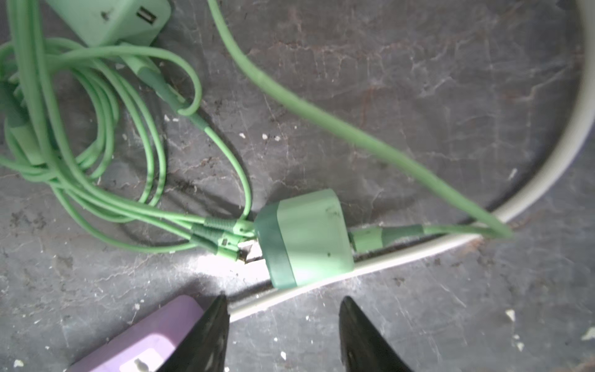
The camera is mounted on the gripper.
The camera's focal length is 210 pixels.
Could you estimate how far the green plug @ x=306, y=238 is from the camera? -> About 10.7 centimeters
What distance separates the purple power strip @ x=154, y=329 from the camera? -> About 13.2 centimeters
how far between the purple power strip @ x=154, y=329 and the green plug @ x=306, y=238 -> About 11.3 centimeters
The spot at x=387, y=41 is how far from the camera? -> About 10.4 centimeters
Could you estimate how far the spot at x=327, y=57 is from the camera? -> About 10.9 centimeters
The spot at x=162, y=112 closer than the spot at x=284, y=334? -> Yes
the spot at x=50, y=200 further than 30 centimeters from cam -> No
Give me the depth of the spot at x=350, y=25. -> About 10.4 centimeters
